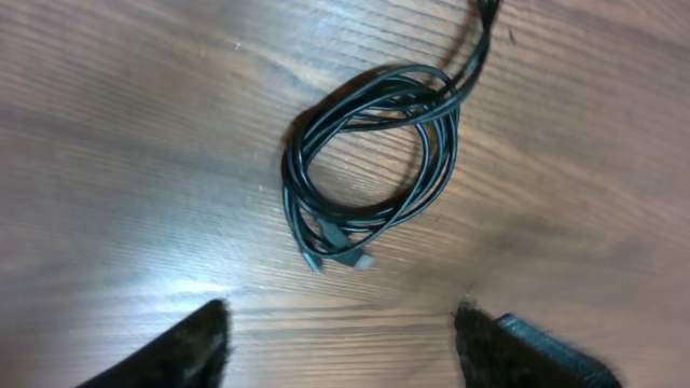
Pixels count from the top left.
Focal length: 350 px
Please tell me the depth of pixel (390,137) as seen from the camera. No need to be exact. 24 cm
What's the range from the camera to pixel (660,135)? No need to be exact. 31 cm
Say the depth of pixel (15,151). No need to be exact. 19 cm
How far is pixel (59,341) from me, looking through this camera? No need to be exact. 24 cm
